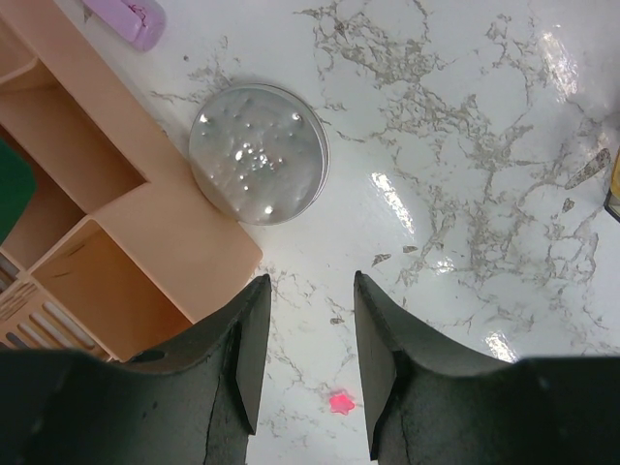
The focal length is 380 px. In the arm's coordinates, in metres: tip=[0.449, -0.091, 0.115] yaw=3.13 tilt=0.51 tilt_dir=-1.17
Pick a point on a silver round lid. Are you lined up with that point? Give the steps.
Silver round lid: at (259, 150)
Spot straight below the gripper: (348, 200)
Error right in the image ≈ -0.050 m
Error up in the image ≈ 0.032 m
Image right, in the arm's axes = (cos(yaw), sin(yaw)) = (cos(3.13), sin(3.13)) = (-1.000, 0.012)
Image up, in the arm's axes = (-sin(yaw), cos(yaw)) = (-0.012, -1.000)
Move = error right × image right + error up × image up = -0.050 × (-1.000, 0.012) + 0.032 × (-0.012, -1.000) = (0.050, -0.033) m
Target = tip + move = (0.449, -0.091) + (0.050, -0.033) = (0.499, -0.124) m
Length of the move = √(0.050² + (-0.033)²) = 0.060 m
Lined up (within 0.02 m)? 0.060 ≥ 0.02, so no
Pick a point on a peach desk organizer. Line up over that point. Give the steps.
Peach desk organizer: at (114, 270)
Spot straight below the gripper: (348, 200)
Error right in the image ≈ -0.138 m
Error up in the image ≈ -0.038 m
Image right, in the arm's axes = (cos(yaw), sin(yaw)) = (cos(3.13), sin(3.13)) = (-1.000, 0.012)
Image up, in the arm's axes = (-sin(yaw), cos(yaw)) = (-0.012, -1.000)
Move = error right × image right + error up × image up = -0.138 × (-1.000, 0.012) + (-0.038) × (-0.012, -1.000) = (0.138, 0.036) m
Target = tip + move = (0.449, -0.091) + (0.138, 0.036) = (0.587, -0.055) m
Length of the move = √(0.138² + 0.036²) = 0.143 m
Already lined up (within 0.02 m)? 0.143 ≥ 0.02, so no
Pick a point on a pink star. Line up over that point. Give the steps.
Pink star: at (341, 404)
Spot straight below the gripper: (348, 200)
Error right in the image ≈ -0.002 m
Error up in the image ≈ -0.184 m
Image right, in the arm's axes = (cos(yaw), sin(yaw)) = (cos(3.13), sin(3.13)) = (-1.000, 0.012)
Image up, in the arm's axes = (-sin(yaw), cos(yaw)) = (-0.012, -1.000)
Move = error right × image right + error up × image up = -0.002 × (-1.000, 0.012) + (-0.184) × (-0.012, -1.000) = (0.004, 0.184) m
Target = tip + move = (0.449, -0.091) + (0.004, 0.184) = (0.453, 0.093) m
Length of the move = √(0.004² + 0.184²) = 0.184 m
Already lined up (within 0.02 m)? 0.184 ≥ 0.02, so no
